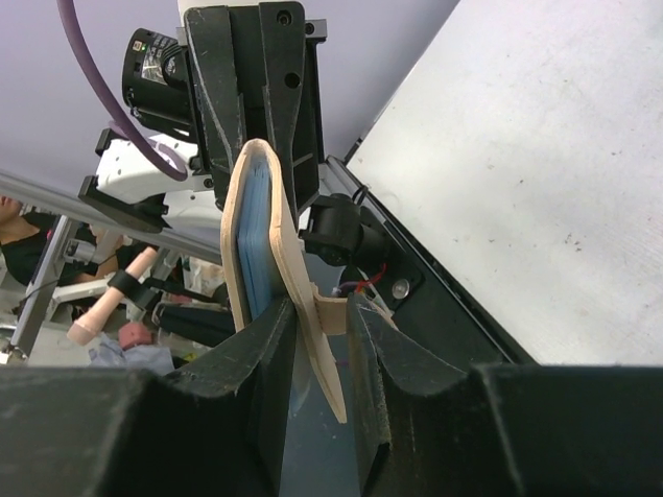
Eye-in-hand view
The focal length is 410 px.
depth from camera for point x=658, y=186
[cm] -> 38.9 centimeters.
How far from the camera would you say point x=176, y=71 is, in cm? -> 27.4 centimeters.
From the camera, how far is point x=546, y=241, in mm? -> 454 millimeters.
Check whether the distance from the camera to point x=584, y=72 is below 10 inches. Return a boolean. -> False
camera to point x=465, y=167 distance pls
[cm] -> 57.5 centimeters.
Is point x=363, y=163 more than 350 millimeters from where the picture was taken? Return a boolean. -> True
